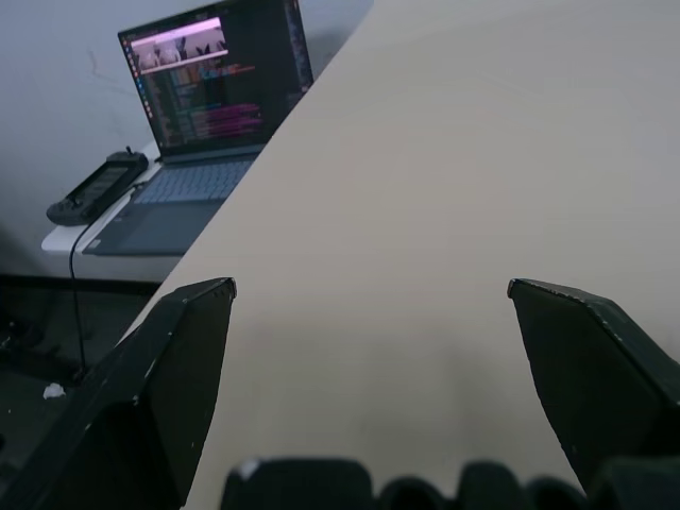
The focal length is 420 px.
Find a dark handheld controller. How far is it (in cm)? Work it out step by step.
Position in the image: (101, 187)
Edge pixels: (59, 224), (141, 154)
Apparent span = √((141 − 59)² + (224 − 154)²) = 108 px
Physical span ≈ 21.0 cm
Depth = focal length × physical span / apparent span = 420 × 21.0 / 108 = 81.7 cm
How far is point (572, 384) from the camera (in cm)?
7.9
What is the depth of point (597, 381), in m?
0.072
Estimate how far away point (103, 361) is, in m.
0.065
